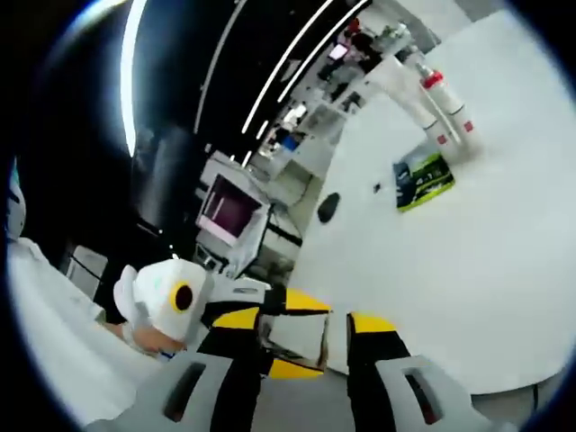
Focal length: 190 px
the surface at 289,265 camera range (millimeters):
2186
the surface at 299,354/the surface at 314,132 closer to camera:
surface at 299,354
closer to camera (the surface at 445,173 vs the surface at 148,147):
surface at 445,173
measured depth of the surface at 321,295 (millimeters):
363
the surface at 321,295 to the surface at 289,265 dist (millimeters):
1861
